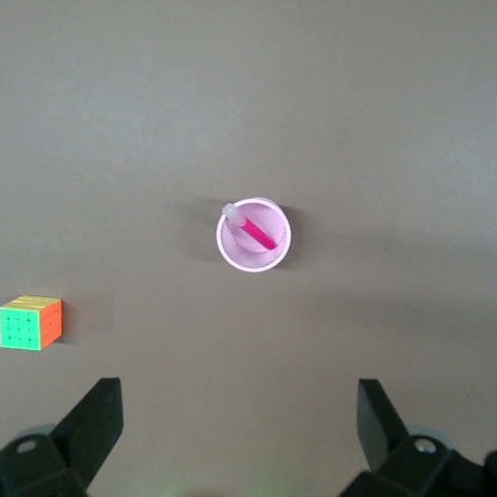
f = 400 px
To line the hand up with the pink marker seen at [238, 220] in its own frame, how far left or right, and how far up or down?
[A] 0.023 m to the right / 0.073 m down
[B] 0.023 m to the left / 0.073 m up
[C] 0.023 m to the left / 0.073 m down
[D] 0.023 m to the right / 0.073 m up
B

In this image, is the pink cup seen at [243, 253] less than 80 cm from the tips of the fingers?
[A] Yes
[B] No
A

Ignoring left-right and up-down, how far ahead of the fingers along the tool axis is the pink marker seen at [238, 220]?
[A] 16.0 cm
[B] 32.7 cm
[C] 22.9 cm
B

